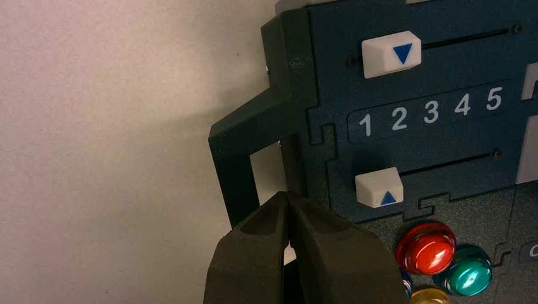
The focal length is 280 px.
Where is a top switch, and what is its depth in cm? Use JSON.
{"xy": [391, 50], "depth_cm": 8.6}
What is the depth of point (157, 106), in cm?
13.5
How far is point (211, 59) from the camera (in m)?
0.130
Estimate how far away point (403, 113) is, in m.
0.111
